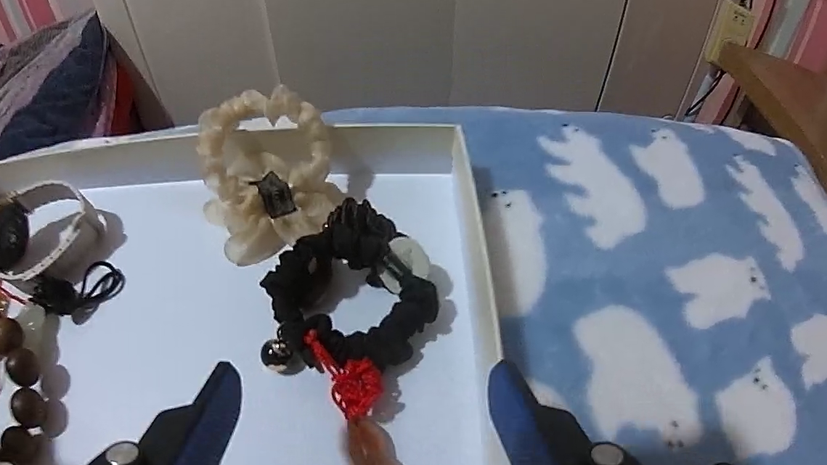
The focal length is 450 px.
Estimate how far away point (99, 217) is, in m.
0.23
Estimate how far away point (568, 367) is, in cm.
17.4
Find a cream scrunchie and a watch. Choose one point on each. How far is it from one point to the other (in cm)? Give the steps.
Cream scrunchie: pixel (229, 158), depth ≈ 20.4 cm
Watch: pixel (3, 231), depth ≈ 19.6 cm
Difference in the image plane ≈ 14.6 cm
Depth difference = 20.4 − 19.6 = 0.8 cm
Total distance = √(difference in the image plane² + depth difference²) = √(14.6² + 0.8²) = 14.6 cm
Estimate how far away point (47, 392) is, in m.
0.17
